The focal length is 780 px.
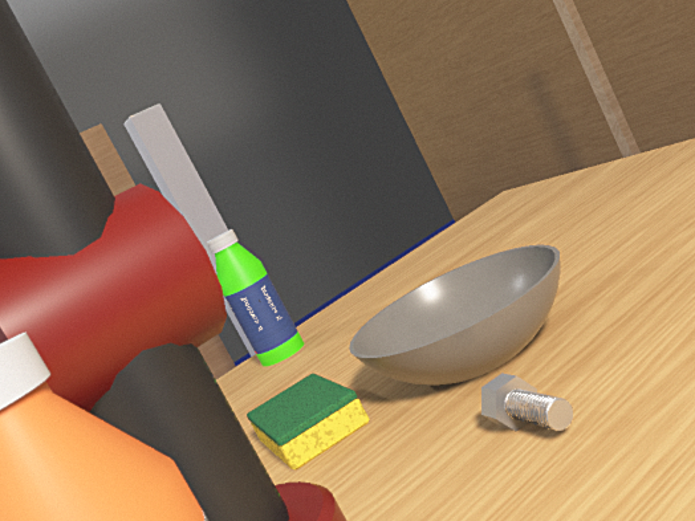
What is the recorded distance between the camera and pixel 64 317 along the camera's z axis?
0.292 meters

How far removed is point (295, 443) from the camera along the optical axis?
496mm

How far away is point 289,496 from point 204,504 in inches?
2.47

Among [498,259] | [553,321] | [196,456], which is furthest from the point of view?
[498,259]

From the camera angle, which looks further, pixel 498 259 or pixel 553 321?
pixel 498 259

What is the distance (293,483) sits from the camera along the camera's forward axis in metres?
0.387

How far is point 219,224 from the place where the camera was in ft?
6.593

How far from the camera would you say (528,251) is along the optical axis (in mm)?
555

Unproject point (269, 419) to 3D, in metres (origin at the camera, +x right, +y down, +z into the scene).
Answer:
(-0.054, 0.111, 0.538)

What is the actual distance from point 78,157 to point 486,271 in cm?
34.8

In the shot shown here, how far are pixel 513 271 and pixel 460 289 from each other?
4.5 cm

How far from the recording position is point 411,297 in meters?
0.596

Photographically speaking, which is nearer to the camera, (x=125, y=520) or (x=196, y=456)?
(x=125, y=520)

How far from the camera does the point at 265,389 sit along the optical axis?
71.7cm

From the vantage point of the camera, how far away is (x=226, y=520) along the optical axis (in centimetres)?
32.4

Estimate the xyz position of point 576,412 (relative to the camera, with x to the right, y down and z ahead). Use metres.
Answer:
(0.115, 0.077, 0.395)

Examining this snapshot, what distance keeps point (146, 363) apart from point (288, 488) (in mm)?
112
